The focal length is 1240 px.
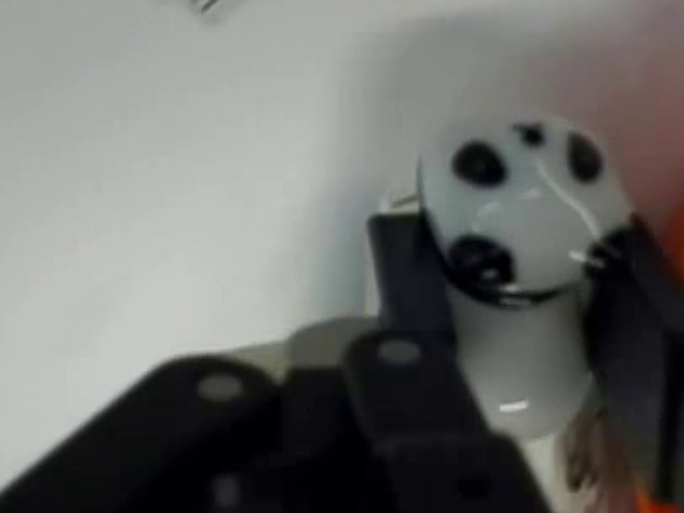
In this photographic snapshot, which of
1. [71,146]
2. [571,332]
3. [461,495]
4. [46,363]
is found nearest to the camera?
[461,495]

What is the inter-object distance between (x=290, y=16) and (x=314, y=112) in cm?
2.7

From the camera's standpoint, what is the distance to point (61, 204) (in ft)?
1.050

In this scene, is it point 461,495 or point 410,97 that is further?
point 410,97

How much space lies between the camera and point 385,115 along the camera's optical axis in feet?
1.053

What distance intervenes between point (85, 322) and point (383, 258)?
197 mm

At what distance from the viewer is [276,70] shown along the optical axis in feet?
1.020

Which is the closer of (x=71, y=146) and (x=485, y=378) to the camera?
(x=485, y=378)

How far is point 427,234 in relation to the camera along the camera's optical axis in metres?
0.161

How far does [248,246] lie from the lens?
0.334 metres

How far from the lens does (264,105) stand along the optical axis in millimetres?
315

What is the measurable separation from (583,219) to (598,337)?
0.053ft

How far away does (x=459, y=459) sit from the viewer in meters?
0.104

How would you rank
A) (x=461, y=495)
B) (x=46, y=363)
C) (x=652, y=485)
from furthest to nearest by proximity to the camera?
(x=46, y=363) > (x=652, y=485) > (x=461, y=495)

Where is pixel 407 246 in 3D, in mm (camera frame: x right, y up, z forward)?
(8, 1, 157)

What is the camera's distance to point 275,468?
12.0 cm

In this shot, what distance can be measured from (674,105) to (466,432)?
0.790ft

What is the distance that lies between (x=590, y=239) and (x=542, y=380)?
2.0cm

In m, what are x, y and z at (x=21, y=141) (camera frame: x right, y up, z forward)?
(-0.081, 0.029, 0.310)

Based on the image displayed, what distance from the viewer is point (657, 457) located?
5.61 inches

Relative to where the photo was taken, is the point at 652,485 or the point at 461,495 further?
the point at 652,485

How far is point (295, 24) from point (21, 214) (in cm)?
8.7

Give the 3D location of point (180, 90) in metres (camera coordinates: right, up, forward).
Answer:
(-0.041, 0.042, 0.310)
